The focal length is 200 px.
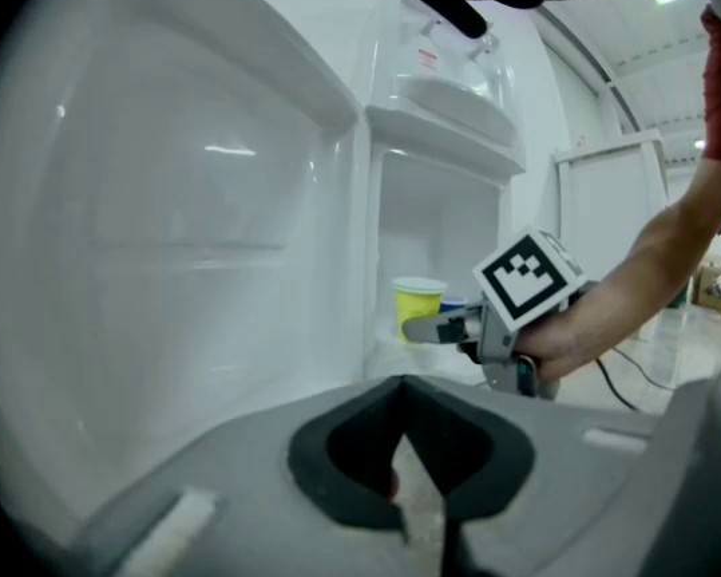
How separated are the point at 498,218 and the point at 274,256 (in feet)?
1.218

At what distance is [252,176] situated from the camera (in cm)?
13.5

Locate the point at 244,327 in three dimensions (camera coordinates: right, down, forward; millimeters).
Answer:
(-90, 30, 148)

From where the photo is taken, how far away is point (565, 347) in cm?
11.9

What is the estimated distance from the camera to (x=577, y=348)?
0.376 feet

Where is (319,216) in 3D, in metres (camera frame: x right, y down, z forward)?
(-0.044, -0.074, 0.201)

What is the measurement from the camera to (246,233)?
0.142 meters

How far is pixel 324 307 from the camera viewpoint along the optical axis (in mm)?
216

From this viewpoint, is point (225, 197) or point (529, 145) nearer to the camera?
point (225, 197)

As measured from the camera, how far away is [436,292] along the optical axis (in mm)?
243

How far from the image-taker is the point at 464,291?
38.9 cm

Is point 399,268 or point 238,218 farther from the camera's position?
point 399,268

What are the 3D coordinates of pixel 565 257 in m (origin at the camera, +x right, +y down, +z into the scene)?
(0.164, -0.023, 0.112)

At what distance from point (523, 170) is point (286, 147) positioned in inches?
15.75

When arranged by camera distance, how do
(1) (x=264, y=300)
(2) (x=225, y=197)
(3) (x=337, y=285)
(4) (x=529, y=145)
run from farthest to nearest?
(4) (x=529, y=145), (3) (x=337, y=285), (1) (x=264, y=300), (2) (x=225, y=197)

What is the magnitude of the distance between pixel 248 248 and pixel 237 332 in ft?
0.206

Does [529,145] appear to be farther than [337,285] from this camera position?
Yes

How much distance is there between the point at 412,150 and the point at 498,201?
0.646 feet

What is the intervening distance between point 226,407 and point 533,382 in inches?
10.44

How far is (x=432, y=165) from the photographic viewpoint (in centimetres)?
26.9

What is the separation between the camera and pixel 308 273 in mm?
202

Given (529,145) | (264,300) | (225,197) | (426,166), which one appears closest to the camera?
(225,197)

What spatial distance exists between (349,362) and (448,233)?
36.0cm
